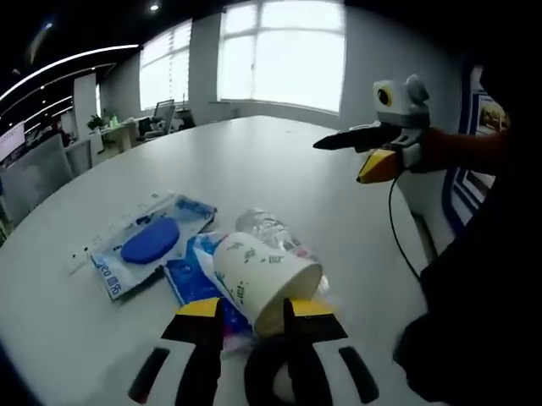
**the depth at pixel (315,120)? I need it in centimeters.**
About 191.3 cm

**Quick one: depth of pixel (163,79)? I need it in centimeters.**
About 244.7 cm

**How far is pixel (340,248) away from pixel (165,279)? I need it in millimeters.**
About 263 mm

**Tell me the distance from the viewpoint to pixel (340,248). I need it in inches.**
About 10.4 in

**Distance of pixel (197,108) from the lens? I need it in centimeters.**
About 254.8 cm

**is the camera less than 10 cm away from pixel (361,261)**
No

